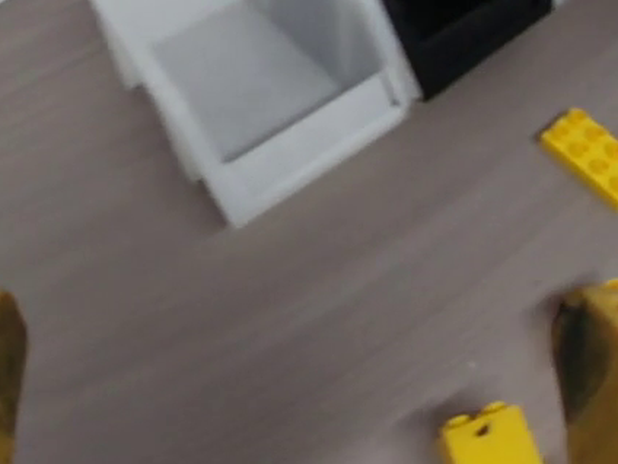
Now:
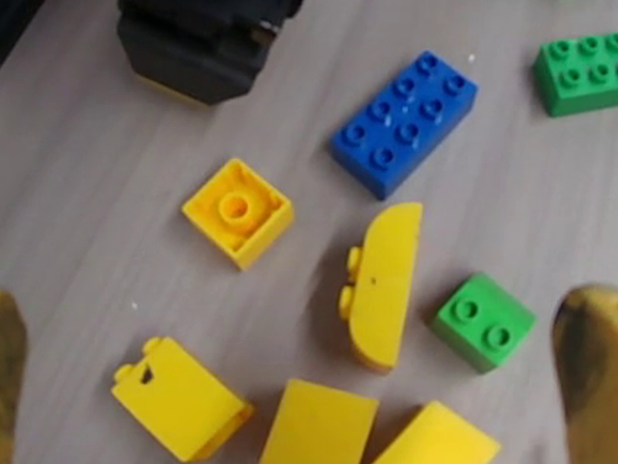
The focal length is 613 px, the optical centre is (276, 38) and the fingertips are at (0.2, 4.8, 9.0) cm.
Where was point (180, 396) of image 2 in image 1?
[503, 457]
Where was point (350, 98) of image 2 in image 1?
out of view
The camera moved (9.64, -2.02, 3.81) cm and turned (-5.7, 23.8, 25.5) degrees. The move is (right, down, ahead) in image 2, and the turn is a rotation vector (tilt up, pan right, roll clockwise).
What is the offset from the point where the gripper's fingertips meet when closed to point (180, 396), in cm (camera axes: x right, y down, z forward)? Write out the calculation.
In image 1: (503, 457)
Lens distortion: too large to triangulate
Depth ≈ 18.5 cm
Right of the camera ≈ -3.5 cm
Down from the camera ≈ 12.7 cm
From the fingertips = (right, down, depth) − fingertips = (-3.5, 12.7, 18.5) − (0.2, 4.8, 9.0) = (-3.7, 7.9, 9.5) cm
Between the fingers? no
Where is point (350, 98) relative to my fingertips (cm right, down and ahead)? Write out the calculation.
In image 1: out of view, so can't triangulate
Depth ≈ 28.7 cm
Right of the camera = (x − centre x) × depth ÷ focal length = (350 − 276) × 28.7 ÷ 613 = 3.5 cm
Down from the camera = (y − centre y) × depth ÷ focal length = (98 − 38) × 28.7 ÷ 613 = 2.8 cm
From the fingertips = (right, down, depth) − fingertips = (3.5, 2.8, 28.7) − (0.2, 4.8, 9.0) = (3.3, -2.0, 19.7) cm
Between the fingers? no
